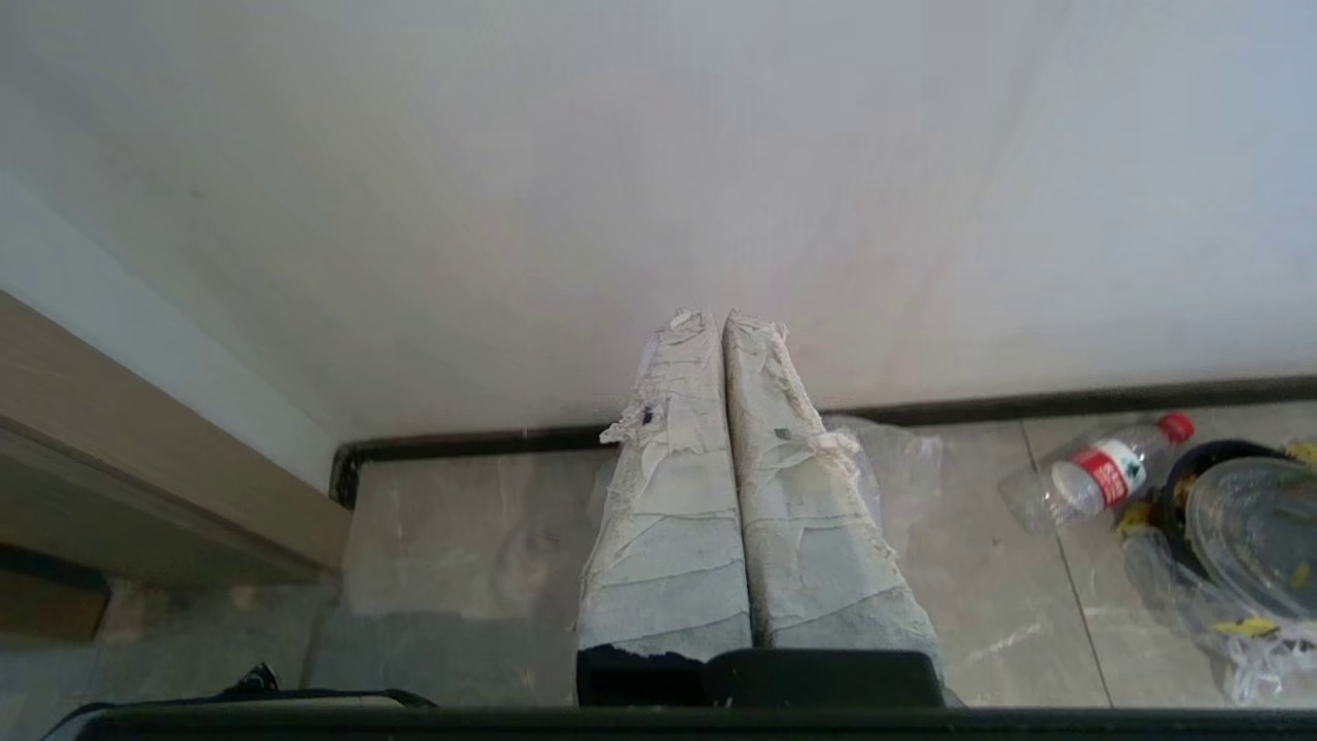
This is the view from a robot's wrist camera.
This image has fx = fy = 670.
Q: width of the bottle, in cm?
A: Maybe 6.5 centimeters.
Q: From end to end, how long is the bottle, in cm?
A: About 21.1 centimeters.
